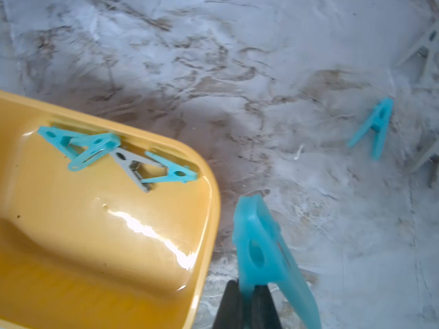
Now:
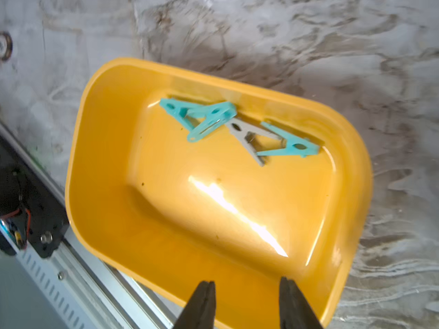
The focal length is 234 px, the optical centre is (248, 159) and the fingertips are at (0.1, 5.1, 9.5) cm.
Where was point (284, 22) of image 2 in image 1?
[167, 63]
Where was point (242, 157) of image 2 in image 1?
[128, 185]
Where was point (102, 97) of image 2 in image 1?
out of view
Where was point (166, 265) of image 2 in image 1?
[41, 303]
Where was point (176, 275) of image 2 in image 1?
[55, 311]
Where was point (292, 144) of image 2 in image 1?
[173, 171]
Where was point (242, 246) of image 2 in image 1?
[131, 270]
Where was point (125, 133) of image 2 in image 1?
out of view
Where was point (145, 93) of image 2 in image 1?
[20, 120]
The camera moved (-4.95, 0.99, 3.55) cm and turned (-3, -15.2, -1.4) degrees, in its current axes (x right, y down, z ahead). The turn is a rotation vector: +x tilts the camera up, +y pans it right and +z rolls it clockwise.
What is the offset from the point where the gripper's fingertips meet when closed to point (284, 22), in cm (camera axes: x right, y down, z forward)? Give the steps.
Same point in image 1: (167, 63)
Lens distortion: small
With the camera's turn undone = (167, 63) rotated by (3, 15.2, 1.4) degrees = (233, 53)
Parallax in x = 233 - 284 = -51 px
Pixels from centre = 233 - 248 = -15 px
Depth = (focal length * move right - pixels from centre * move ahead) / parallax = (234 * (-4.95) - (-15) * 3.55) / (-51) = (-1158.3 - (-53.25)) / (-51) = -1105.05 / (-51) = 21.7 cm
Right of the camera ~ 3.4 cm
Down from the camera ~ -11.8 cm
From the fingertips = (right, down, depth) - fingertips = (3.4, -11.8, 21.7) - (0.1, 5.1, 9.5) = (3.3, -16.9, 12.2) cm
Would the fingertips close on that exact spot? no
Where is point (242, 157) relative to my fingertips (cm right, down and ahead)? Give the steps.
Same point in image 1: (128, 185)
Lens distortion: small
With the camera's turn undone = (128, 185) rotated by (3, 15.2, 1.4) degrees = (198, 169)
Parallax in x = 198 - 242 = -44 px
Pixels from centre = 198 - 248 = -50 px
Depth = (focal length * move right - pixels from centre * move ahead) / parallax = (234 * (-4.95) - (-50) * 3.55) / (-44) = (-1158.3 - (-177.5)) / (-44) = -980.8 / (-44) = 22.3 cm
Right of the camera = (x - centre x) * depth / focal length = (242 - 248) * 22.3 / 234 = -0.6 cm
Down from the camera = (y - centre y) * depth / focal length = (157 - 159) * 22.3 / 234 = -0.2 cm
From the fingertips = (right, down, depth) - fingertips = (-0.6, -0.2, 22.3) - (0.1, 5.1, 9.5) = (-0.7, -5.3, 12.8) cm
Would the fingertips close on that exact spot? no
